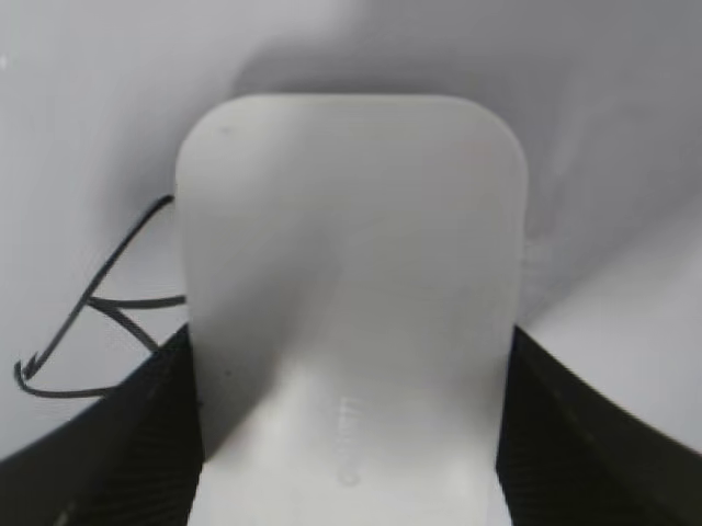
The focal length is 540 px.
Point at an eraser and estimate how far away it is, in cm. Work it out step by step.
Position in the image: (351, 286)
Edges: (189, 310), (516, 310)
Size in the image = 516 - 189 = 327 px
True size ≈ 6.2 cm
Depth = focal length * true size / size in the image = 540 * 6.2 / 327 = 10.2 cm
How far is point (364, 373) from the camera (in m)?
0.104
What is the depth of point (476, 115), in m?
0.094
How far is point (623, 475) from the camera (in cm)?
6.7
